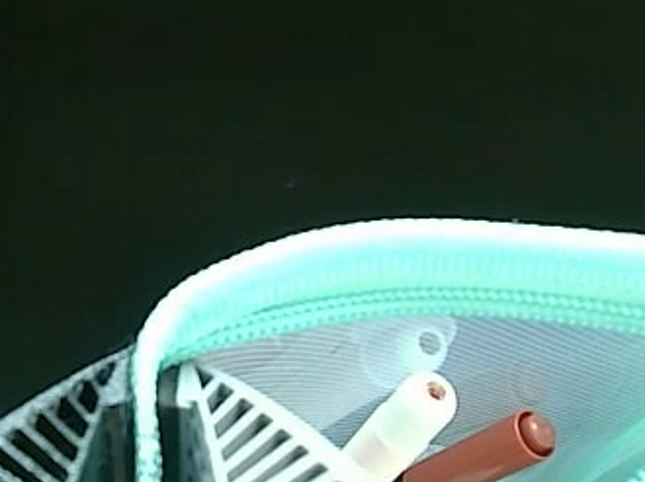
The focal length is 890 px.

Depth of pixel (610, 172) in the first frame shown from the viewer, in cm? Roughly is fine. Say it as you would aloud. Thirty-three centimetres.
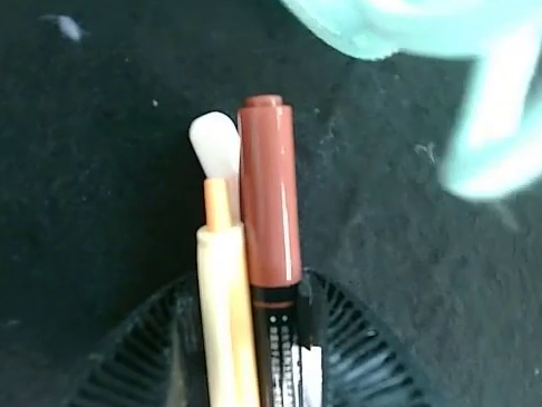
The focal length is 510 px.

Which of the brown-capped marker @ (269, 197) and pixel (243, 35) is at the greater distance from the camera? Pixel (243, 35).
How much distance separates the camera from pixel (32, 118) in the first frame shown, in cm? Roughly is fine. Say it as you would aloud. Thirty centimetres.
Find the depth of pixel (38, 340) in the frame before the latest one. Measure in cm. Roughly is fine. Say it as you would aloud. Twenty-nine centimetres.
